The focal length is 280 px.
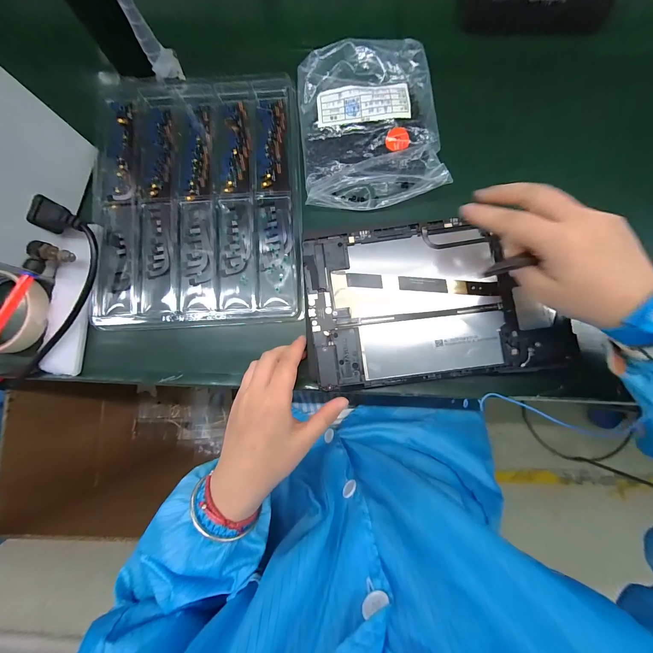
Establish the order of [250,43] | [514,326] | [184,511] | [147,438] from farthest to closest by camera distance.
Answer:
[250,43], [147,438], [514,326], [184,511]

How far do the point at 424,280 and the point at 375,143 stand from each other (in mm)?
162

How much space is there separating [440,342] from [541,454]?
996mm

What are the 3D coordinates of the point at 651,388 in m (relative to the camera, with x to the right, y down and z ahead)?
(0.227, 0.043, 0.196)

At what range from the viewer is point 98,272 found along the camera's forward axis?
29.7 centimetres

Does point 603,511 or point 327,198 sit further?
point 603,511

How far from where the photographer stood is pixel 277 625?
17.6cm

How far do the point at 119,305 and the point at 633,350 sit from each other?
1.484ft

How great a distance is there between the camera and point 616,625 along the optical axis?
155 mm

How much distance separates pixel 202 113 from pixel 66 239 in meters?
0.21

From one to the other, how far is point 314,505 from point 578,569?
1.05 meters

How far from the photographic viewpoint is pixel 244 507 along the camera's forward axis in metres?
0.23

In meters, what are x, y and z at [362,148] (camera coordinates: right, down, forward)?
(0.039, -0.192, 0.304)

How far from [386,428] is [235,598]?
25.7cm

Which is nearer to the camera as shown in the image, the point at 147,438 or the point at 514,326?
the point at 514,326

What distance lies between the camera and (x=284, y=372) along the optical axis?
0.787 ft

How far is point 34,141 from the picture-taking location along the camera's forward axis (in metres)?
0.27

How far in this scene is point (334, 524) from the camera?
0.26 m

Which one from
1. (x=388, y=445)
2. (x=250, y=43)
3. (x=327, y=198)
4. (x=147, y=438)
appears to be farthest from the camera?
(x=250, y=43)

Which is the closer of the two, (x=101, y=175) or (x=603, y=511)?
(x=101, y=175)

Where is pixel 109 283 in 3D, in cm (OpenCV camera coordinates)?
(-23.8, -4.7, 30.8)

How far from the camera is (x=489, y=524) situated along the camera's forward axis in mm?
347

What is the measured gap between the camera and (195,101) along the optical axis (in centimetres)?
31.9
